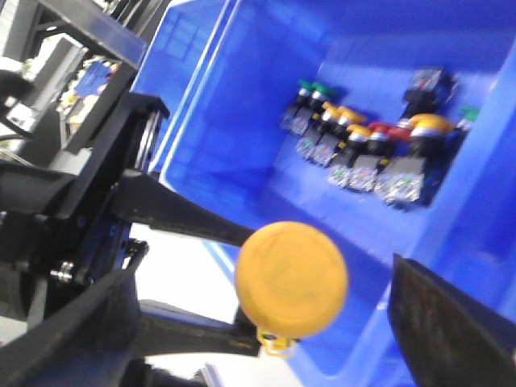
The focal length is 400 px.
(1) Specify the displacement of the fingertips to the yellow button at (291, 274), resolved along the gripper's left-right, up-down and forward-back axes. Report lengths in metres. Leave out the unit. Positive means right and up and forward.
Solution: (0.008, 0.005, 0.002)
